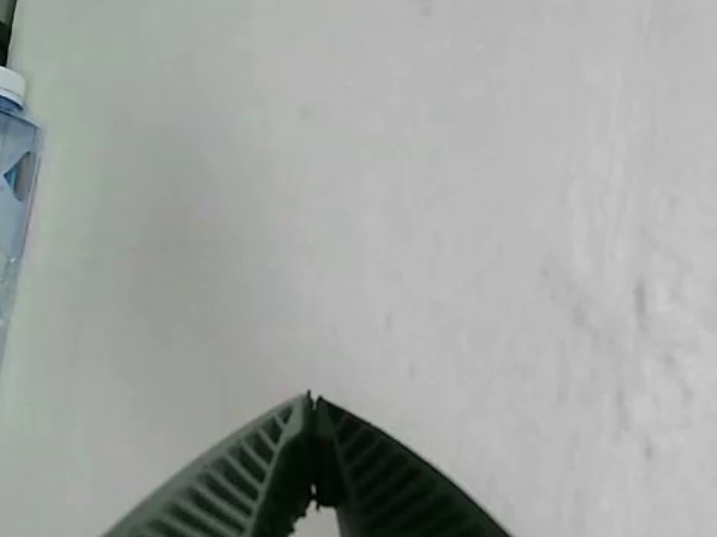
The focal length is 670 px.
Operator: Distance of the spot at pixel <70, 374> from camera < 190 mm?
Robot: No
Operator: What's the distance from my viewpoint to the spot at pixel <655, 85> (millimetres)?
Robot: Roughly 314 mm from the viewpoint.
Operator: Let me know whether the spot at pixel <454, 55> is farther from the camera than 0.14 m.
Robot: Yes
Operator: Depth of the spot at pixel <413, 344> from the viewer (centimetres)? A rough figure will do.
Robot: The depth is 33 cm.
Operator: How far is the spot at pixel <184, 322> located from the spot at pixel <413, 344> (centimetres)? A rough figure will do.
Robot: Just about 13 cm.
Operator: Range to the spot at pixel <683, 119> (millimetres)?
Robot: 307 mm or so.
